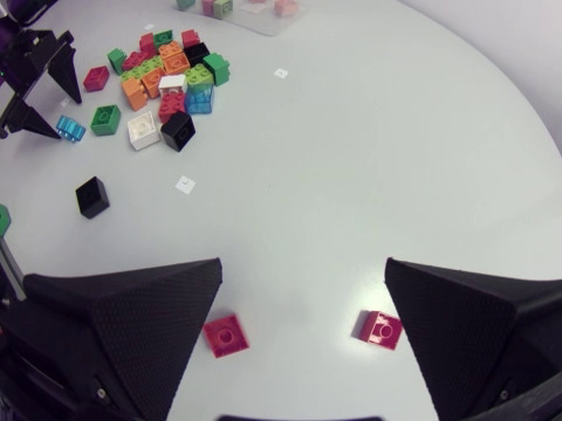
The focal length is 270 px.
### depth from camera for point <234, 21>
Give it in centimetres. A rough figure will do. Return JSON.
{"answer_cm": 35}

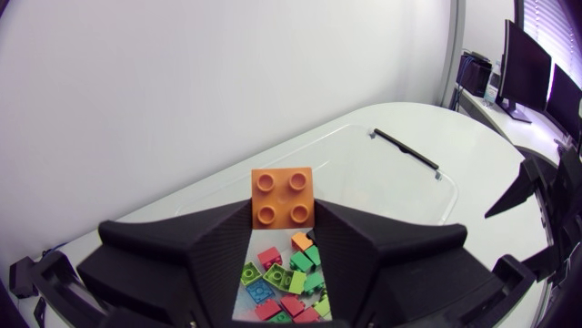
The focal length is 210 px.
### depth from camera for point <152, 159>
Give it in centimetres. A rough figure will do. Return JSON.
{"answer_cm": 39}

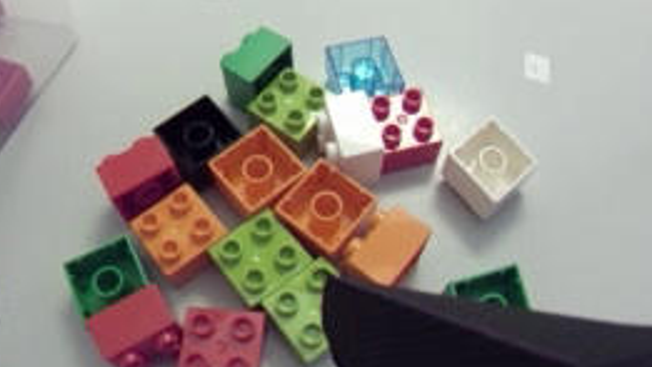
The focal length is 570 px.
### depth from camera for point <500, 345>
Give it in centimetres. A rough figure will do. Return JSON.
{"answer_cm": 5}

